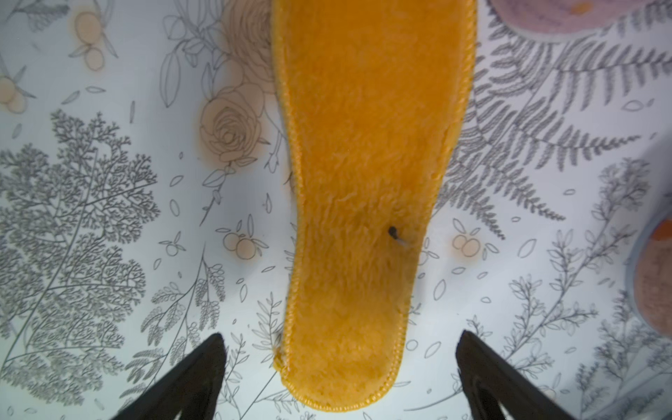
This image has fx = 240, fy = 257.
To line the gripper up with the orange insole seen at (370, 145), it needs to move 0.5 inches right.
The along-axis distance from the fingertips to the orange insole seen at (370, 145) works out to 1.5 inches.
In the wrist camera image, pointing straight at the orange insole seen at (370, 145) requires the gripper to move up.
